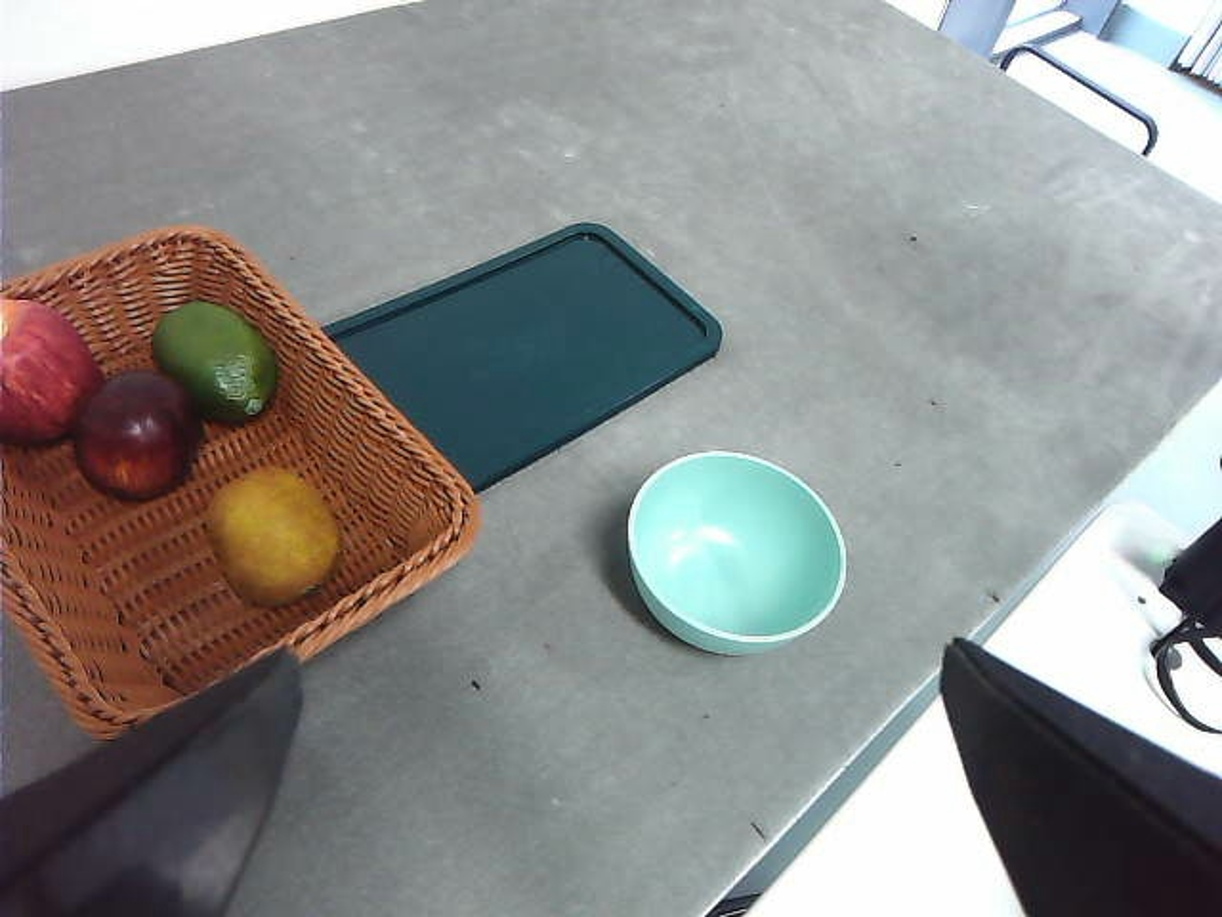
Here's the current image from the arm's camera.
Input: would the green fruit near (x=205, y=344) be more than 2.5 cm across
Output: yes
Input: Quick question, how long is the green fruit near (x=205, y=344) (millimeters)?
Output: 74 mm
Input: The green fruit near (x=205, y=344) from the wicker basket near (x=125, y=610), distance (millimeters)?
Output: 146 mm
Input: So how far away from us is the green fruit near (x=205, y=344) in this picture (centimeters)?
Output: 47.8 cm
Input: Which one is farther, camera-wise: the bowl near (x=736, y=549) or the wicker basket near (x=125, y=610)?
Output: the bowl
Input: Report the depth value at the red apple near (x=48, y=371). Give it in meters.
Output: 0.445 m
